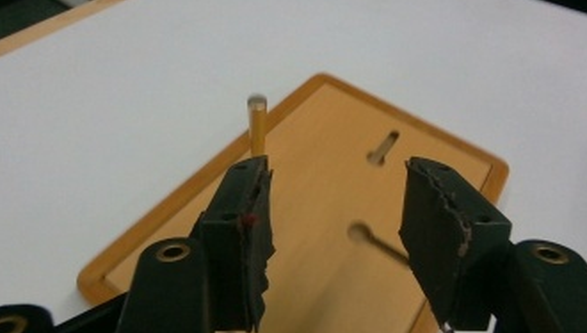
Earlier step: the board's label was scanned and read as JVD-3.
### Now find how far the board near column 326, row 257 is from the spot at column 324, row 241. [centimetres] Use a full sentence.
In the real scene, the spot at column 324, row 241 and the board near column 326, row 257 are separated by 0.7 centimeters, point to point.

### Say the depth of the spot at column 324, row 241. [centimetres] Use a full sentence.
In camera coordinates, the spot at column 324, row 241 has a depth of 16.0 centimeters.

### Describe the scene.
Two black gripper jaws are open over a light brown wooden board with a raised rim, which lies on a white surface. A thin golden-brown rod stands upright near the board's left side, and two darker elongated marks or features show on the board.

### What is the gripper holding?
Nothing between its jaws

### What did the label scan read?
The label scan read JVD-3.

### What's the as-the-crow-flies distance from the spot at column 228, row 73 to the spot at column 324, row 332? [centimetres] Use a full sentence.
The straight-line distance between the spot at column 228, row 73 and the spot at column 324, row 332 is 18.6 centimeters.

